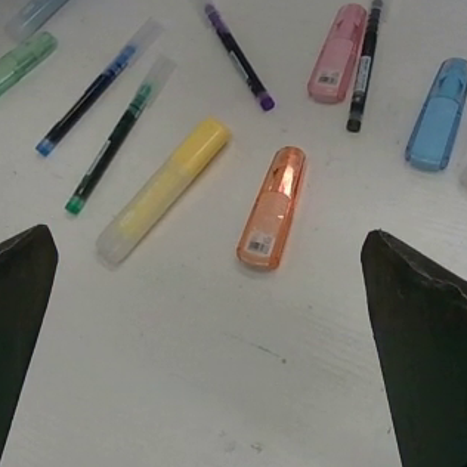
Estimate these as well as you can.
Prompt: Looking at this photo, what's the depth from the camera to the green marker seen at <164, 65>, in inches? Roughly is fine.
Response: approximately 18 in

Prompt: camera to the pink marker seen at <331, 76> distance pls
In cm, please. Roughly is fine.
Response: approximately 40 cm

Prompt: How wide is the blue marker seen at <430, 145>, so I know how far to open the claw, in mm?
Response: approximately 24 mm

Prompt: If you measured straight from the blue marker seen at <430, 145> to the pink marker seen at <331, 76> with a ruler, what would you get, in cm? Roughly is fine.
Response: approximately 8 cm

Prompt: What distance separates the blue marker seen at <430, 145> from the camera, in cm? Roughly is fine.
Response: approximately 36 cm

